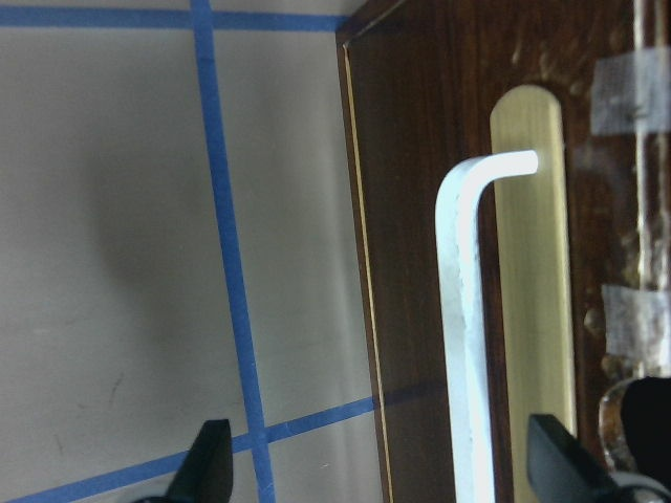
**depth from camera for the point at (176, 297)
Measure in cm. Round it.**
27

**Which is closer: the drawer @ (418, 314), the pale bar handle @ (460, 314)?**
pale bar handle

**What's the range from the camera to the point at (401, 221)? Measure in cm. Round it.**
25

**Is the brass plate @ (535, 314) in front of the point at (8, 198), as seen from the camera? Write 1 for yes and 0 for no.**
1

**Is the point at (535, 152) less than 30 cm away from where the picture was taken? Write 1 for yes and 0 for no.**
1

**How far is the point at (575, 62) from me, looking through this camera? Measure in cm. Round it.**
14

